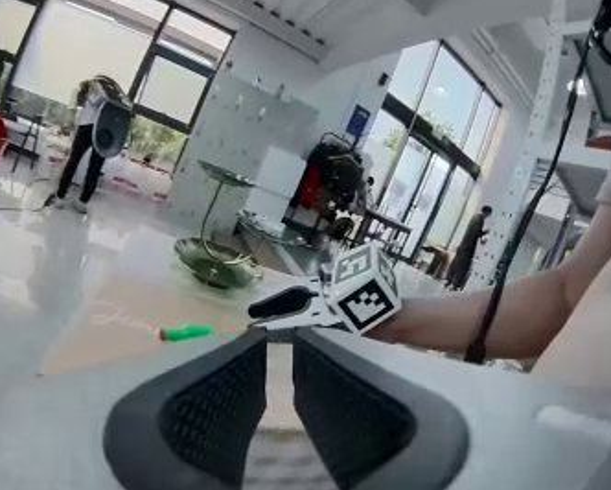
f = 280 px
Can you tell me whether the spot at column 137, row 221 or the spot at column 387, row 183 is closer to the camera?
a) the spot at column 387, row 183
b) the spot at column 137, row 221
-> b
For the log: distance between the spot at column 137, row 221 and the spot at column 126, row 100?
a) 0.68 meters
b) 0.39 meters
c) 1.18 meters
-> c
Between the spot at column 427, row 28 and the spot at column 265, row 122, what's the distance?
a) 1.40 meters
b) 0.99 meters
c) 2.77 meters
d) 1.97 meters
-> d
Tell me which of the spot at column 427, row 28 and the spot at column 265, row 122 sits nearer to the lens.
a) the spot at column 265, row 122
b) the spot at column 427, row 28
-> b
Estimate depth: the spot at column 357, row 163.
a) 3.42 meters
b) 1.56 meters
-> a
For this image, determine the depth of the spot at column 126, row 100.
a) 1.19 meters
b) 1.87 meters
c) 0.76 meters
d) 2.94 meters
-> b
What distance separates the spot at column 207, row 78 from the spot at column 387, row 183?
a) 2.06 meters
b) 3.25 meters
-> b
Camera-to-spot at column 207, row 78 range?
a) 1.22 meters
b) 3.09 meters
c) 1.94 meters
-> b
